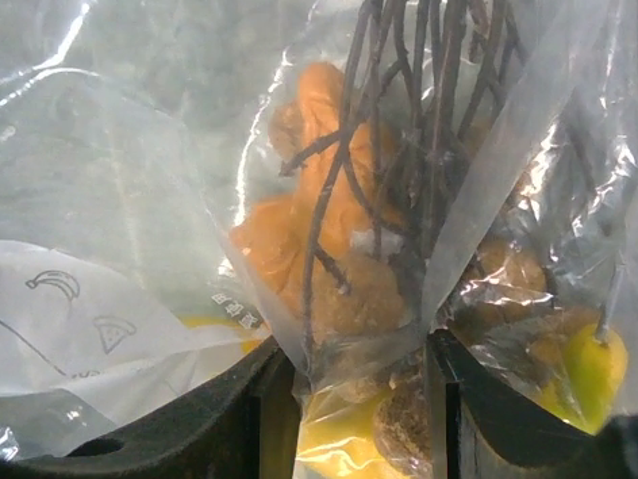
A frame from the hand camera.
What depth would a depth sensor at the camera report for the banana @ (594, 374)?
Approx. 14.9 cm
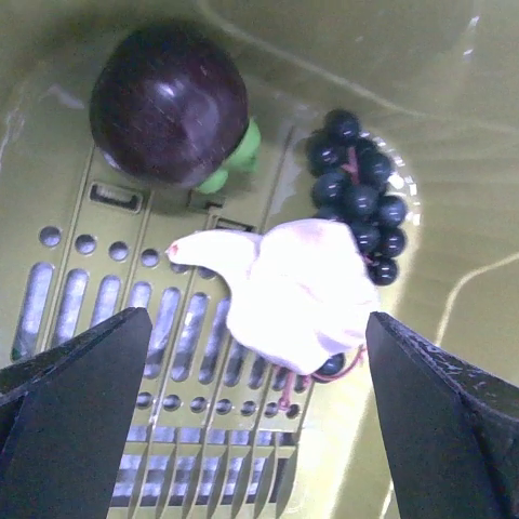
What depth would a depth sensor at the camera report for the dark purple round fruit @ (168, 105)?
Approx. 18.3 cm
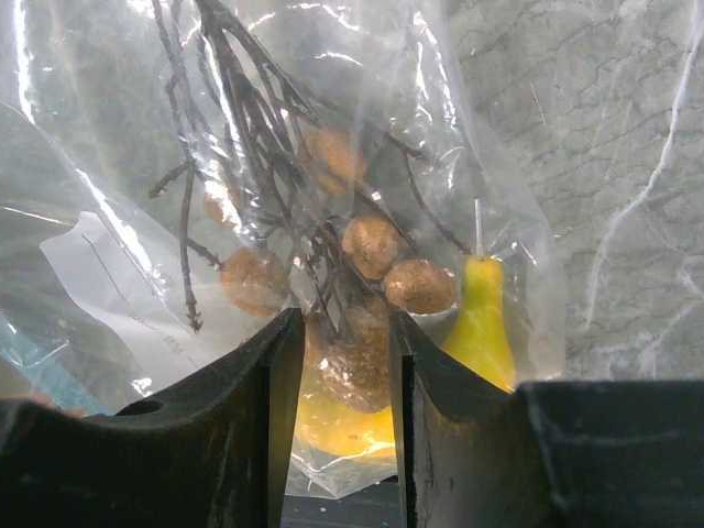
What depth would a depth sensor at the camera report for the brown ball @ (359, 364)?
Approx. 16.1 cm
